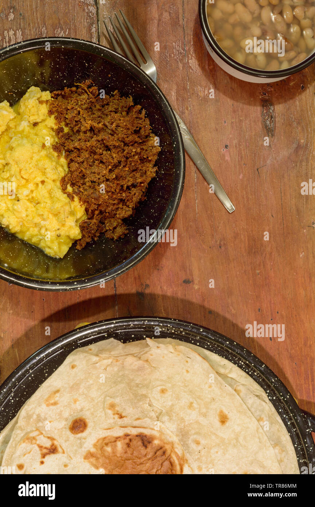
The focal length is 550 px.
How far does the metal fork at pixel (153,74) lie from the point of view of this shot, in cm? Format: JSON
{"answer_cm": 44.8}
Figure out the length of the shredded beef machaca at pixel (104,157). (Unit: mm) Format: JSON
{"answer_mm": 118}
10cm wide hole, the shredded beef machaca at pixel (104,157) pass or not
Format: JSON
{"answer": true}
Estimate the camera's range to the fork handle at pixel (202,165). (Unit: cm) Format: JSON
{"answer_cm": 45.6}
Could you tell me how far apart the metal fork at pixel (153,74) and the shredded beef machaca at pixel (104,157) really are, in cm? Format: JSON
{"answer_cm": 9.4}
